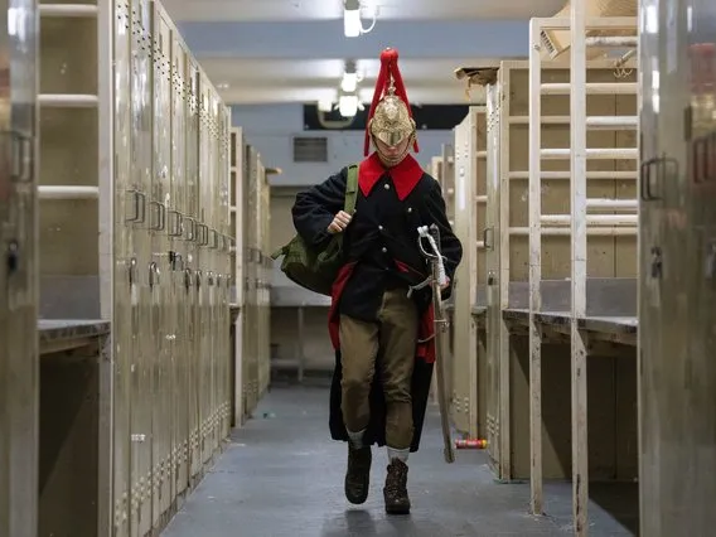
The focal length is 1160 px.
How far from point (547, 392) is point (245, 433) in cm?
301

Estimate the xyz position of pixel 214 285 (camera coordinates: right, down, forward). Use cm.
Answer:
(-82, 10, 666)

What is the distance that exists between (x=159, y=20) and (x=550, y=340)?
7.13ft

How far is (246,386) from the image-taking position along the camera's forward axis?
9086 mm

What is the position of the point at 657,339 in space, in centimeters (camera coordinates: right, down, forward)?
(68, 16, 263)

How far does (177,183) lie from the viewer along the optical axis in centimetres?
506

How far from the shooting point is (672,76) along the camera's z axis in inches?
98.0

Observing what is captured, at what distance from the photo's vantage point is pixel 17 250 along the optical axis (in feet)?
7.61

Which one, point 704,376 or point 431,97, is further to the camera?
point 431,97

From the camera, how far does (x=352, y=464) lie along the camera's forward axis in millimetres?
5195

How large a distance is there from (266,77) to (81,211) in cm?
820

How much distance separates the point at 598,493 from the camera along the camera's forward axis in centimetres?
562

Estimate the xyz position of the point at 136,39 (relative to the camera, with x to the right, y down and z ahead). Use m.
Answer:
(-0.79, -0.82, 4.14)

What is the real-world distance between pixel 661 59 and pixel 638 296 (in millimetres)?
579

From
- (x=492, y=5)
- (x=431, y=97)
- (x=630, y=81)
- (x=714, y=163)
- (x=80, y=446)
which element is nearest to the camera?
(x=714, y=163)

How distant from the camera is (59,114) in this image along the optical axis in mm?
3749

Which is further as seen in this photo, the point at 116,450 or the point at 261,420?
the point at 261,420

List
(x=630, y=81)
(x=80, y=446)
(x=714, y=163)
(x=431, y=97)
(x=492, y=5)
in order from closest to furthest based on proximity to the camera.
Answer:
(x=714, y=163), (x=80, y=446), (x=630, y=81), (x=492, y=5), (x=431, y=97)

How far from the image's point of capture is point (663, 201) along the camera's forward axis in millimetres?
2557

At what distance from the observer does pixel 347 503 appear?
546 centimetres

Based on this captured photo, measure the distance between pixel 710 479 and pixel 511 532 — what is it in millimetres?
2506

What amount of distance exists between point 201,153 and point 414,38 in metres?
4.92
